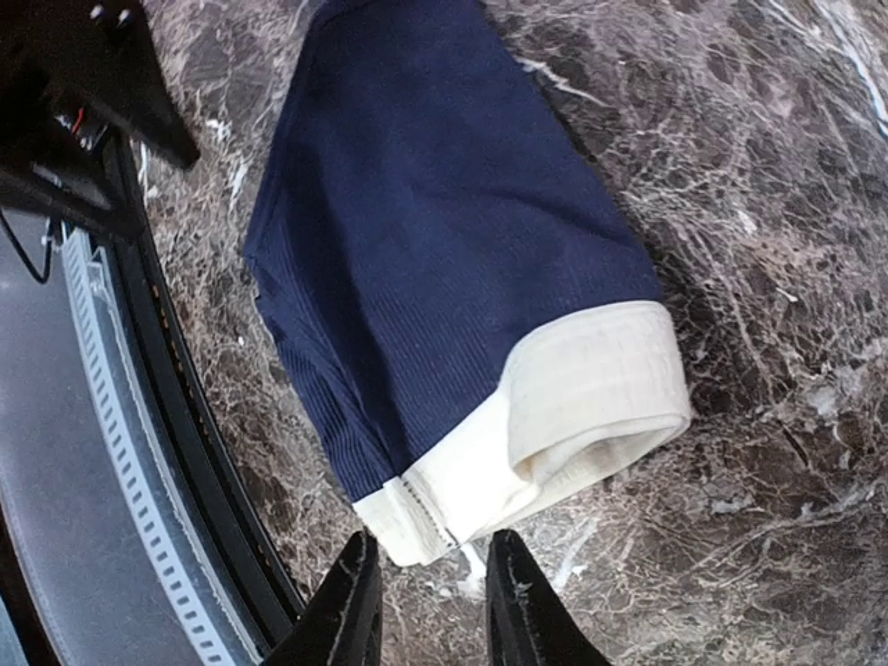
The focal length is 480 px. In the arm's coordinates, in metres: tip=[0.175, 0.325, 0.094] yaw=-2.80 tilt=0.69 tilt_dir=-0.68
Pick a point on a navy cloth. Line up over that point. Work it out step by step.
Navy cloth: at (433, 221)
Spot straight below the gripper: (512, 504)
Gap right in the image: about -0.028 m
Gap up in the image: about 0.103 m
Image right, in the arm's axes = (cos(yaw), sin(yaw)) = (cos(-2.80), sin(-2.80)) = (-0.942, -0.335)
Image up, in the arm's axes = (-sin(yaw), cos(yaw)) = (0.335, -0.942)
Move = gap right * image right + gap up * image up = -0.028 * (-0.942, -0.335) + 0.103 * (0.335, -0.942) = (0.061, -0.088) m
New position = tip + move = (0.175, 0.325) + (0.061, -0.088) = (0.236, 0.237) m
Distance to move = sqrt(0.061^2 + (-0.088)^2) = 0.107 m
Lined up to begin with (within 0.02 m)? 0.107 >= 0.02, so no
